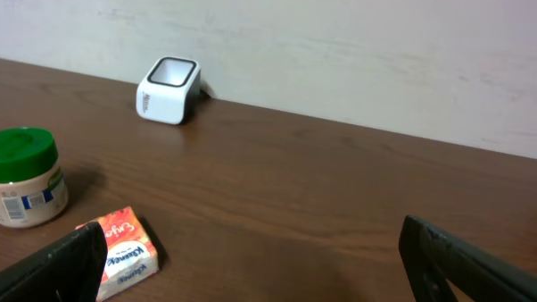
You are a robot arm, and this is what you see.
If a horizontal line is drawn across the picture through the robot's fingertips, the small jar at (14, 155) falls above it.
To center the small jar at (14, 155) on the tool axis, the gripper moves 21.0 cm left and 4.7 cm down.
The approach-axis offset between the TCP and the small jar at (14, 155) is 15.4 cm.
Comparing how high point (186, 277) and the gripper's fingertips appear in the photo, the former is lower.
